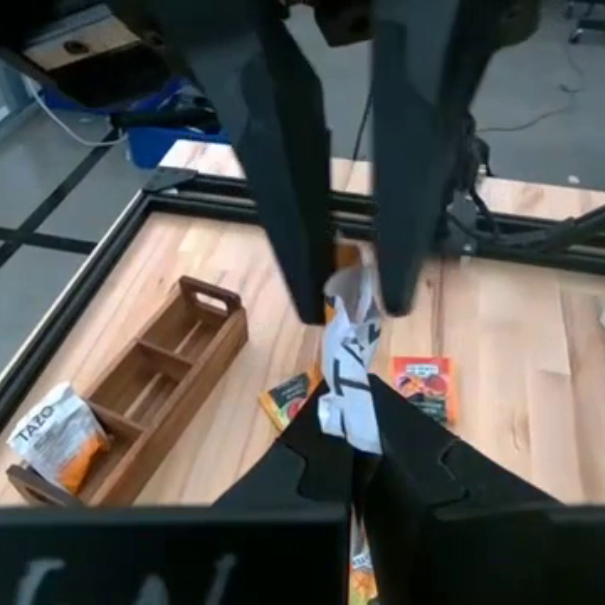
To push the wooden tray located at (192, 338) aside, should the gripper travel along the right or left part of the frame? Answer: left
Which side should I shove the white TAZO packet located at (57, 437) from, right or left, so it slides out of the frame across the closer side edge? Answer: right
